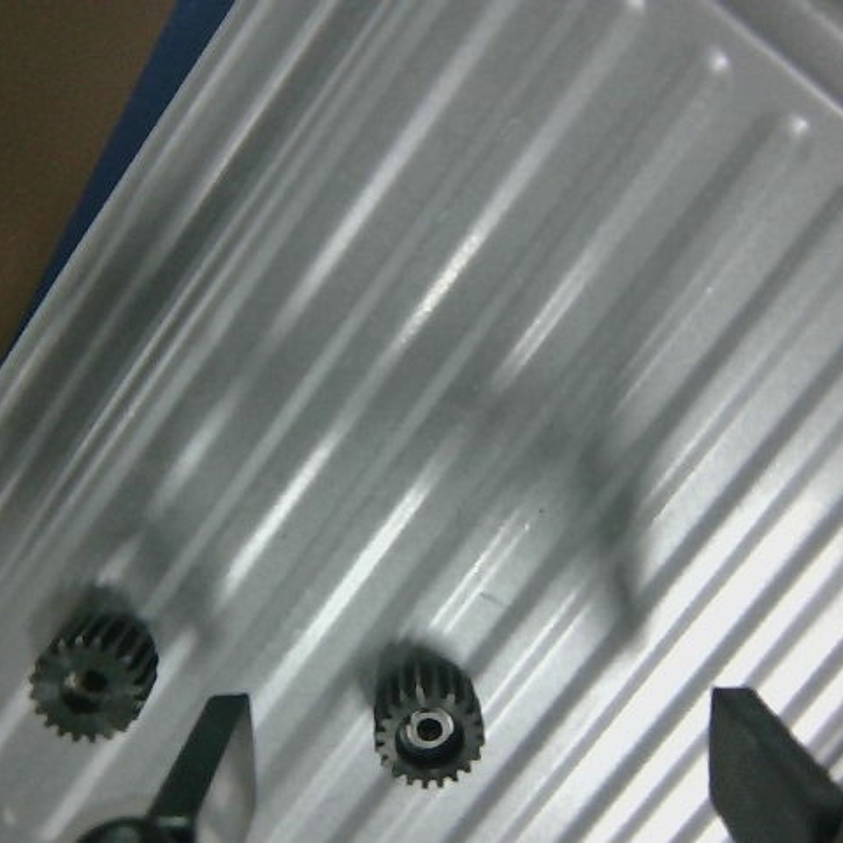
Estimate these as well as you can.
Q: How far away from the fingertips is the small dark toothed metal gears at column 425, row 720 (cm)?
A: Around 1.0 cm, I'd say.
